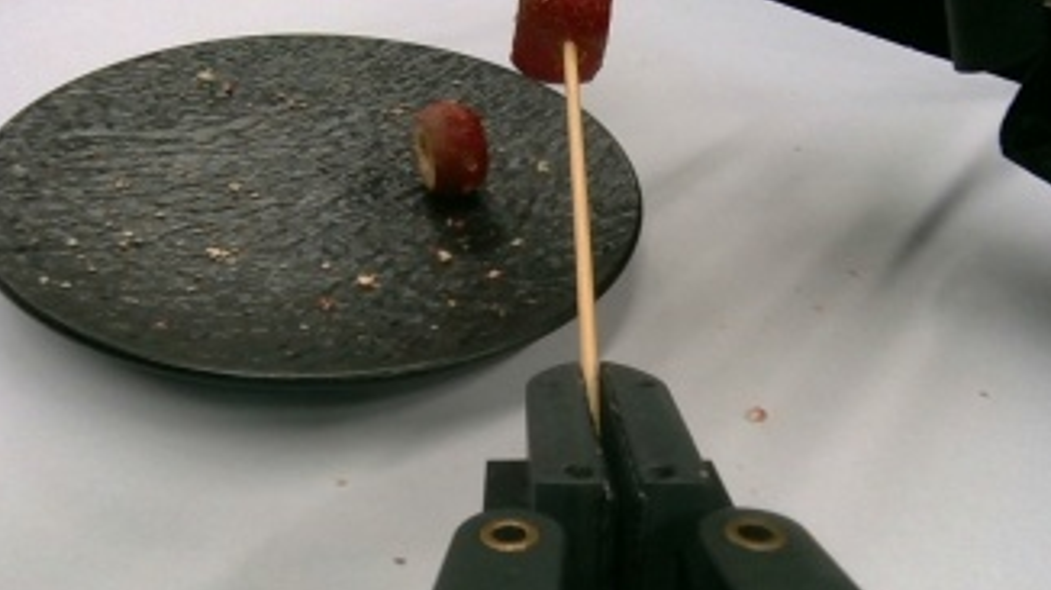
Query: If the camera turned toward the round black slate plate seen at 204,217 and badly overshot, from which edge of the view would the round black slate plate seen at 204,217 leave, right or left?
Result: right
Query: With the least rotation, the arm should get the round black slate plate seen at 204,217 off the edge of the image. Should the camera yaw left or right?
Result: right
